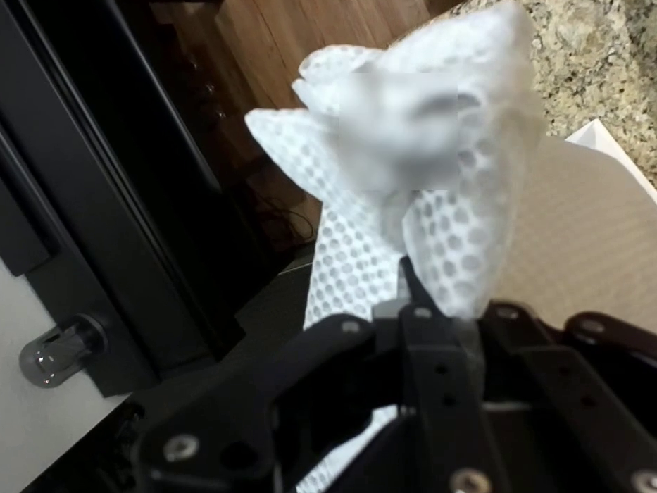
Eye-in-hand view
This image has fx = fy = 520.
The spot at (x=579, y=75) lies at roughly 61 cm from the camera.
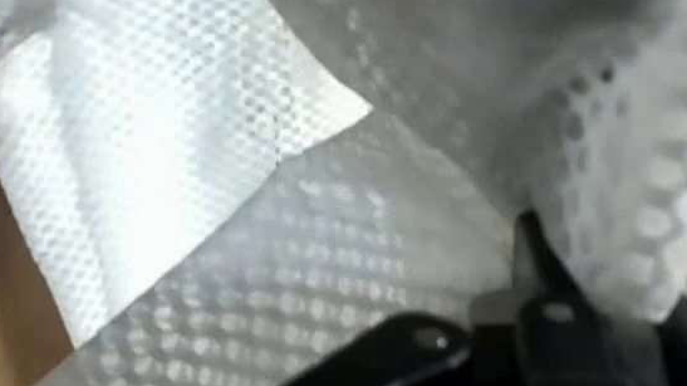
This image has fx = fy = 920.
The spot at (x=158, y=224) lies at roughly 38 cm from the camera.
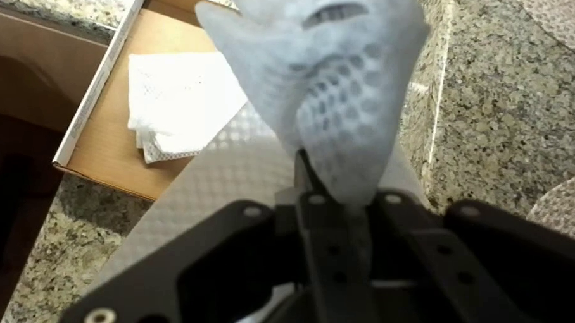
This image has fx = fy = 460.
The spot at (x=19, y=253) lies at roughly 127 cm from the camera.
